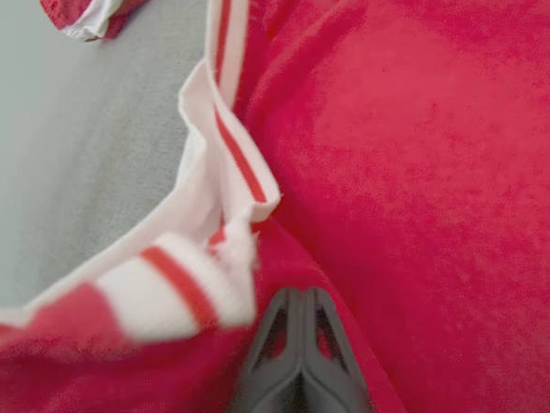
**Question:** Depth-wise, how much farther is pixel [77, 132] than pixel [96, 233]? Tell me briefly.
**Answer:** Around 113 mm deeper.

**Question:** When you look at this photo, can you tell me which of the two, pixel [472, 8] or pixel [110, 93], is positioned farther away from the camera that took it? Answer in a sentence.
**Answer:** It's pixel [110, 93].

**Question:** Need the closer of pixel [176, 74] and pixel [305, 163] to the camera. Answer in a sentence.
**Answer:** It looks like pixel [305, 163] is nearer.

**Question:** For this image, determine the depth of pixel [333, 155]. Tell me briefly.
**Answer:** Estimated at 149 mm.

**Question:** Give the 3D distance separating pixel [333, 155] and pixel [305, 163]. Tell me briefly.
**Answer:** Around 11 mm, point to point.

